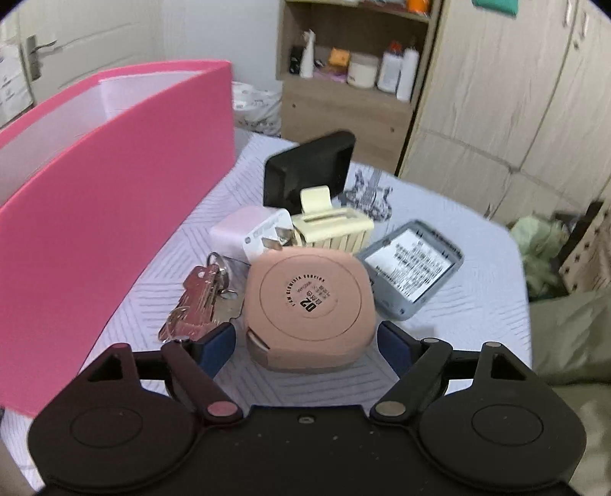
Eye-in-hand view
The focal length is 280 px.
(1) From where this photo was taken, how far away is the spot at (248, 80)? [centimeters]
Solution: It's 125.0 cm away.
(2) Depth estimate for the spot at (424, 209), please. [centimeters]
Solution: The camera is 26.7 cm from the spot at (424, 209).
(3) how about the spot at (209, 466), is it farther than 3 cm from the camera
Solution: yes
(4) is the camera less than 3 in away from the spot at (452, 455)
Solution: yes
